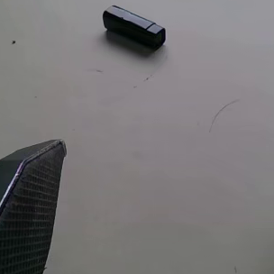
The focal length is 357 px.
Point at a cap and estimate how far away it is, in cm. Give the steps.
Pixel: (133, 28)
Endpoints: (103, 14), (165, 40)
Span in pixels = sqrt((165 - 103)**2 + (40 - 14)**2) = 67 px
True span ~ 3.4 cm
Depth = focal length * true span / span in pixels = 357 * 3.4 / 67 = 18.1 cm
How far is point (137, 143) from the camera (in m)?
0.135
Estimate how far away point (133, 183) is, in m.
0.123
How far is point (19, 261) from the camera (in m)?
0.068
